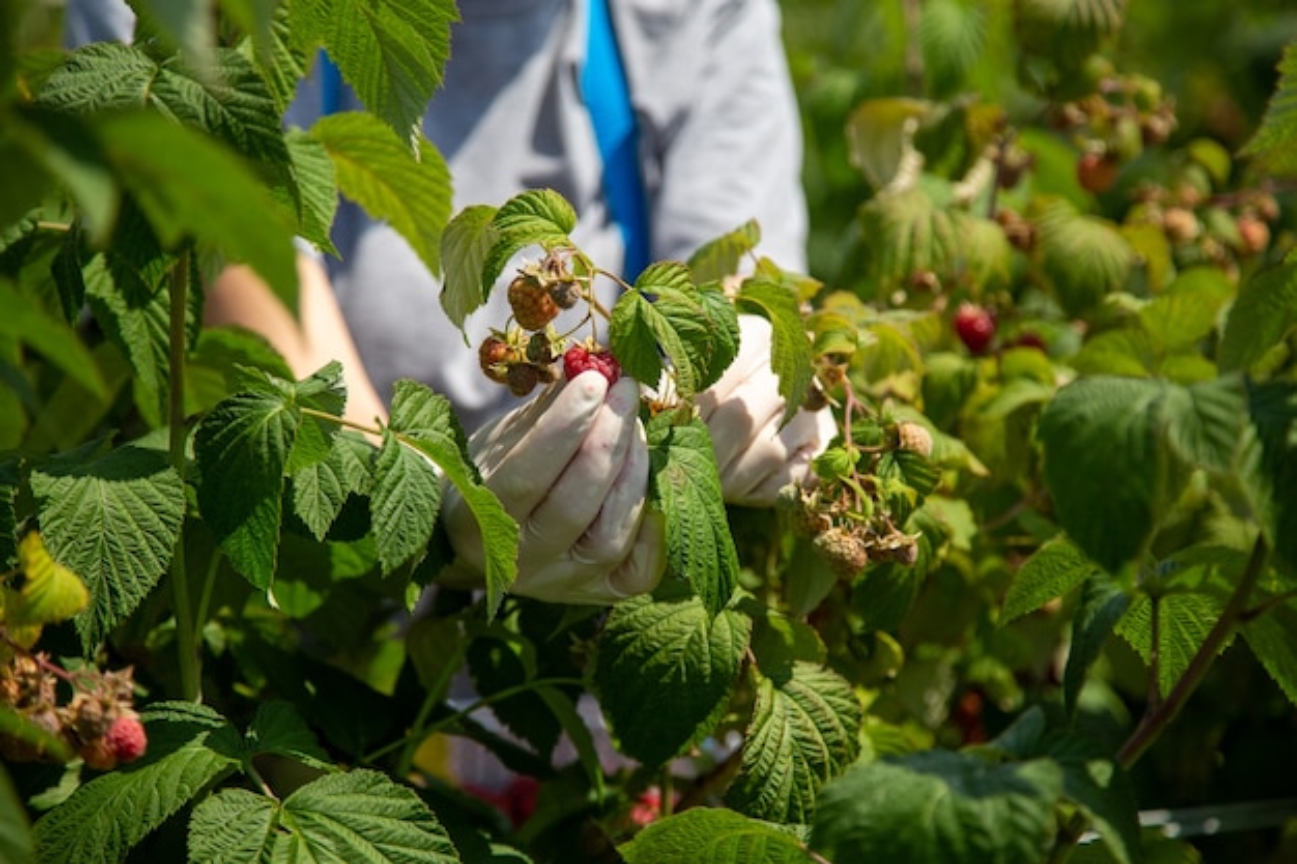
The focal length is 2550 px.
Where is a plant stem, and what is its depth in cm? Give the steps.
Position in the image: (177, 463)
Endpoints: (181, 255), (189, 699)
Span in pixels = √((189 − 181)² + (699 − 255)²) = 444 px
Physical span ≈ 18.3 cm
Depth = focal length × physical span ÷ span in pixels = 2550 × 18.3 ÷ 444 = 105.1 cm
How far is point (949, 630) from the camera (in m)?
1.369
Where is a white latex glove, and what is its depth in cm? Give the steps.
Position in the image: (568, 494)
Endpoints: (556, 384), (581, 601)
Span in pixels = √((581 − 556)² + (601 − 384)²) = 218 px
Physical span ≈ 9.2 cm
Depth = focal length × physical span ÷ span in pixels = 2550 × 9.2 ÷ 218 = 107.6 cm
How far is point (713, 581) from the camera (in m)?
1.044
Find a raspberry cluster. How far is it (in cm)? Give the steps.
Position in the image: (854, 512)
Endpoints: (817, 552), (931, 434)
Span in pixels = √((931 − 817)² + (552 − 434)²) = 164 px
Physical span ≈ 7.1 cm
Depth = focal length × physical span ÷ span in pixels = 2550 × 7.1 ÷ 164 = 110.4 cm
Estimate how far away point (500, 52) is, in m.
1.546
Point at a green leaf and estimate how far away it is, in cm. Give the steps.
Position in the image: (463, 475)
Endpoints: (407, 382), (512, 583)
Span in pixels = √((512 − 407)² + (583 − 382)²) = 227 px
Physical span ≈ 9.2 cm
Depth = focal length × physical span ÷ span in pixels = 2550 × 9.2 ÷ 227 = 103.3 cm
